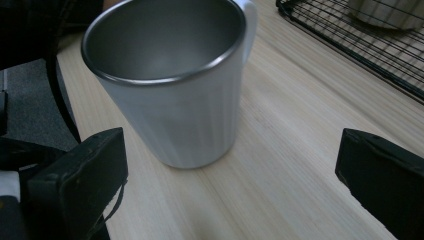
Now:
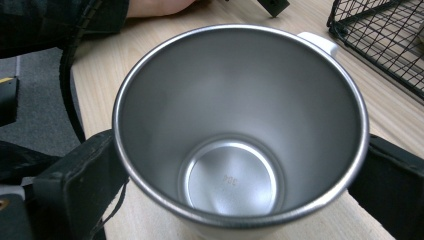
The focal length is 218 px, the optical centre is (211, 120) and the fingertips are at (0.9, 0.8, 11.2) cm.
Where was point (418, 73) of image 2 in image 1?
[346, 35]
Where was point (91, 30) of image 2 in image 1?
[72, 23]
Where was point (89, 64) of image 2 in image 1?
[73, 53]
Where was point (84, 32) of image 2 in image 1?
[66, 24]
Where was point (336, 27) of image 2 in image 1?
[283, 6]
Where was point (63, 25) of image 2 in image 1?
[47, 17]
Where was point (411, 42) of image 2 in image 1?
[343, 13]
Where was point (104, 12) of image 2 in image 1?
[82, 5]
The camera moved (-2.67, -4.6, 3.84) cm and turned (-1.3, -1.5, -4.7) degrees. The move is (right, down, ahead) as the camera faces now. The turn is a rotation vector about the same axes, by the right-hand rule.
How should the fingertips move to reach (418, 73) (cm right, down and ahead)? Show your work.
In image 1: (346, 35)
Lens distortion: small
Corrected for the turn = (346, 35) rotated by (1.3, 1.5, 4.7) degrees = (362, 40)
Parallax in x = 362 - 418 = -56 px
Pixels from centre = 362 - 211 = 151 px
Depth = (focal length * move right - pixels from centre * move ahead) / parallax = (218 * (-2.67) - 151 * 3.84) / (-56) = (-582.06 - 579.84) / (-56) = -1161.9 / (-56) = 20.7 cm
Right of the camera: about 19.9 cm
Down from the camera: about -4.5 cm
Offset = (right, down, depth) - fingertips = (19.9, -4.5, 20.7) - (0.9, 0.8, 11.2) = (19.0, -5.3, 9.5) cm
Between the fingers? no
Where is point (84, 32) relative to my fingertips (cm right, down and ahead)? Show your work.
In image 1: (66, 24)
Lens distortion: small
Corrected for the turn = (66, 24) rotated by (1.3, 1.5, 4.7) degrees = (81, 8)
Parallax in y = 8 - 32 = -24 px
Pixels from centre = 8 - 120 = -112 px
Depth = (focal length * move down - pixels from centre * move ahead) / parallax = (218 * (-4.6) - (-112) * 3.84) / (-24) = (-1002.8 - (-430.08)) / (-24) = -572.72 / (-24) = 23.9 cm
Right of the camera: about -14.1 cm
Down from the camera: about -9.8 cm
Offset = (right, down, depth) - fingertips = (-14.1, -9.8, 23.9) - (0.9, 0.8, 11.2) = (-15.0, -10.6, 12.7) cm
Between the fingers? no
